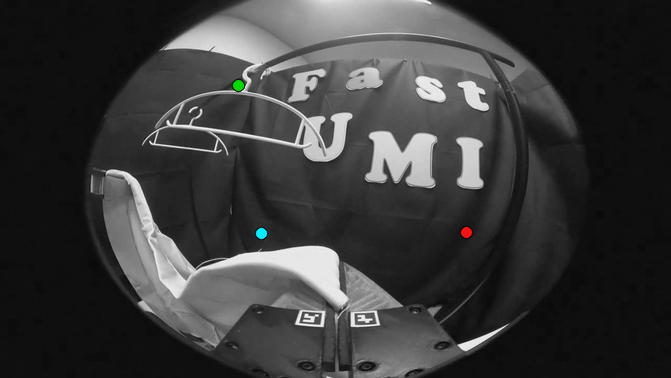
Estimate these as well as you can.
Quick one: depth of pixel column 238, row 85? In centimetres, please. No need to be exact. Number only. 82
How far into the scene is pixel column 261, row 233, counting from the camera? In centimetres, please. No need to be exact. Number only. 100
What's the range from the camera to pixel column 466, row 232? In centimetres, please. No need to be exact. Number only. 62
